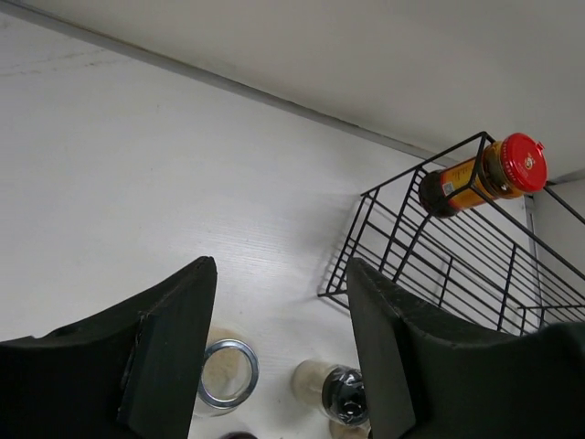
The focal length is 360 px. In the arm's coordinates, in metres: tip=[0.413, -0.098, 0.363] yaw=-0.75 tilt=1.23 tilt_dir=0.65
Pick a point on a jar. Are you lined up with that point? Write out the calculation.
Jar: at (330, 388)
Where the gripper would land if lowered vertically: (174, 312)
Offset right in the image ≈ 0.168 m
Offset up in the image ≈ -0.087 m
Image right, in the arm's axes = (cos(yaw), sin(yaw)) = (cos(-0.75), sin(-0.75)) = (0.732, -0.682)
Image up, in the arm's axes = (-sin(yaw), cos(yaw)) = (0.682, 0.732)
Move = offset right · image right + offset up · image up = 0.168 · (0.732, -0.682) + (-0.087) · (0.682, 0.732) = (0.064, -0.178) m
Goal = tip + move = (0.413, -0.098) + (0.064, -0.178) = (0.477, -0.276) m
Distance to move = √(0.064² + (-0.178)²) = 0.189 m
Lined up (within 0.02 m)? 0.189 ≥ 0.02, so no
